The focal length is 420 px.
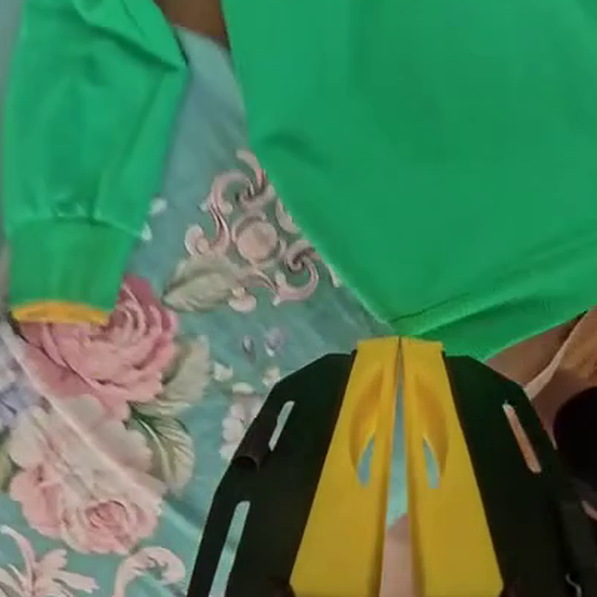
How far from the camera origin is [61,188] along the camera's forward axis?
0.311m

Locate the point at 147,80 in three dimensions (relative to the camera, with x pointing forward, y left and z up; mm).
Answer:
(317, 131, 177)

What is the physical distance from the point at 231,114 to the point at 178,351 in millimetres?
193

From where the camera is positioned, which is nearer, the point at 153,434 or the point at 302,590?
the point at 302,590

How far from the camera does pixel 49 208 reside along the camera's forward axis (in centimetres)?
30.7

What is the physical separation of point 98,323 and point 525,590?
350 mm

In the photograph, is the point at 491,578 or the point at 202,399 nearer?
the point at 491,578

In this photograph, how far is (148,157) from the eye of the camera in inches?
12.33

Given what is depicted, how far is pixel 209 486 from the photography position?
34.0 centimetres

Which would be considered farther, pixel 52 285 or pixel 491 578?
pixel 52 285

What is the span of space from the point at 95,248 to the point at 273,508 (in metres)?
0.293

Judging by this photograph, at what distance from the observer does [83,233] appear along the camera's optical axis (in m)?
0.311

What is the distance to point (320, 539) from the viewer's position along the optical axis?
6.6 cm

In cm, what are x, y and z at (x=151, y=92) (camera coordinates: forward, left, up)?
(31.5, 12.4, 16.4)

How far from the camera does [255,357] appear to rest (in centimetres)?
33.9

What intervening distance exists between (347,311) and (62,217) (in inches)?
9.49

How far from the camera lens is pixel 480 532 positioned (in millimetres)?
61

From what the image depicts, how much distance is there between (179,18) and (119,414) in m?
0.336

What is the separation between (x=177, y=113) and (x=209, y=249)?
11.5cm

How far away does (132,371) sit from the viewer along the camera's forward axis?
336 millimetres

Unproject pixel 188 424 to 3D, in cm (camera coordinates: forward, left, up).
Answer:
(33.9, 9.5, -10.2)
